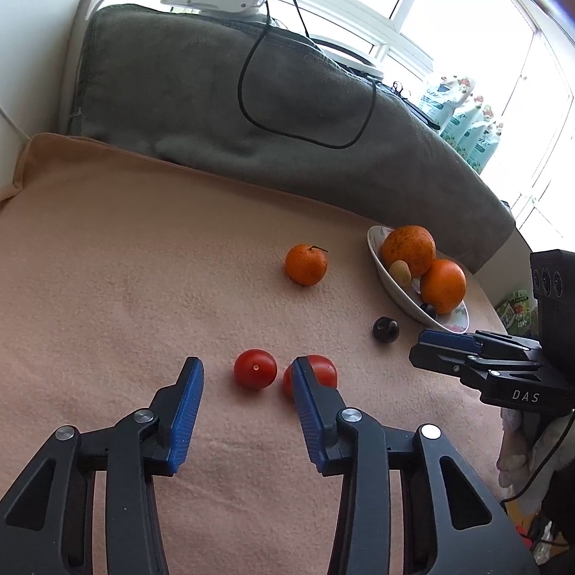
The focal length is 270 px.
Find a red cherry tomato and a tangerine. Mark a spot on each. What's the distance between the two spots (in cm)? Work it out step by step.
Red cherry tomato: at (254, 368), depth ≈ 14.7 cm
Tangerine: at (443, 284), depth ≈ 25.7 cm
Gap across the image ≈ 23.0 cm
Depth gap = 25.7 - 14.7 = 11.0 cm
Distance = √(gap across the image² + depth gap²) = √(23.0² + 11.0²) = 25.5 cm
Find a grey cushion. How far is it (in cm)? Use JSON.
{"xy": [158, 78], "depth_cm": 21.0}
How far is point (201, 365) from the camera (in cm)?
11.2
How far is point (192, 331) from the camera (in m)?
0.168
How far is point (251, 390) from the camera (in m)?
0.153
